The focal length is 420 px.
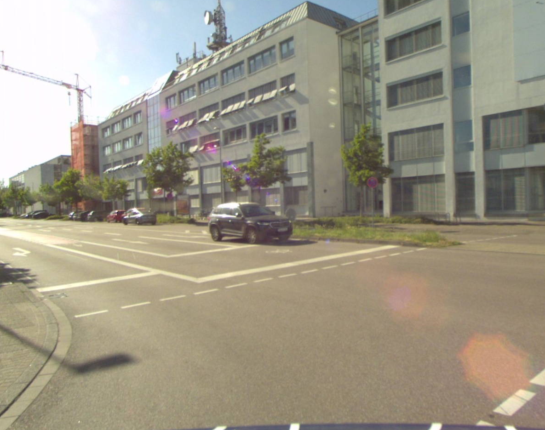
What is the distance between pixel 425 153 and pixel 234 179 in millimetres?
19023

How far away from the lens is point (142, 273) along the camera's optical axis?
1177 cm

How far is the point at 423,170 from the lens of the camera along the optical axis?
2957 cm

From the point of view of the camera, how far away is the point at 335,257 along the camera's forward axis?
12.7 meters

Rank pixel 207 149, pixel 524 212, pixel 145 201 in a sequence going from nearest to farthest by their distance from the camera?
1. pixel 524 212
2. pixel 207 149
3. pixel 145 201

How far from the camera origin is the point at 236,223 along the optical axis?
17710 millimetres

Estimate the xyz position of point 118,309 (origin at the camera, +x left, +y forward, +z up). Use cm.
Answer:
(278, 780, -172)

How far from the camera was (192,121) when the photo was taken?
55909mm

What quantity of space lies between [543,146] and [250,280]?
21.9 meters

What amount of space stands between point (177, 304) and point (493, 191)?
79.9ft

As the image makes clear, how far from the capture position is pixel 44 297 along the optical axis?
30.7 feet

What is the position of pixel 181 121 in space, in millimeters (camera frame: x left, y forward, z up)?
(12301, 58313, 12904)

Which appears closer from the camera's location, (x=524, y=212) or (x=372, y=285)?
(x=372, y=285)

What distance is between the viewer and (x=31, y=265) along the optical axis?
579 inches

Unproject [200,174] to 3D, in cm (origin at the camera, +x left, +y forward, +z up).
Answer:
(910, 5462, 517)

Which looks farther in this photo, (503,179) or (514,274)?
(503,179)

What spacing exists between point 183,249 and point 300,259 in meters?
6.28

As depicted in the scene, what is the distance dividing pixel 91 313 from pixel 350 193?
36.0 metres

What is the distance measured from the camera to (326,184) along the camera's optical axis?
3957 centimetres

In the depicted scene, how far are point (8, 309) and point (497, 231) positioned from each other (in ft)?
65.5

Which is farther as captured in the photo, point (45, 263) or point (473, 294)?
point (45, 263)

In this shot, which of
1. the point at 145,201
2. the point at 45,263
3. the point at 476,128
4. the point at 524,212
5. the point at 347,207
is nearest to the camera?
the point at 45,263

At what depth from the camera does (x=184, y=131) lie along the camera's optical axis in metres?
57.4
